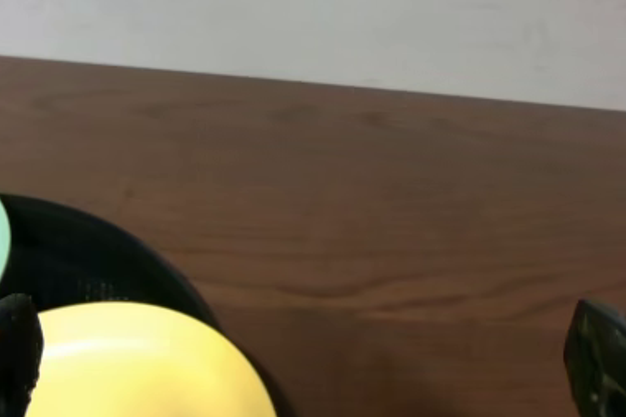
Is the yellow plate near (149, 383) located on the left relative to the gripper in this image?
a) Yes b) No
a)
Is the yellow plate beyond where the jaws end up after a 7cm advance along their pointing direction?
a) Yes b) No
a)
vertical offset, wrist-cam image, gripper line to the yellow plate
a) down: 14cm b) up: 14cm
a)
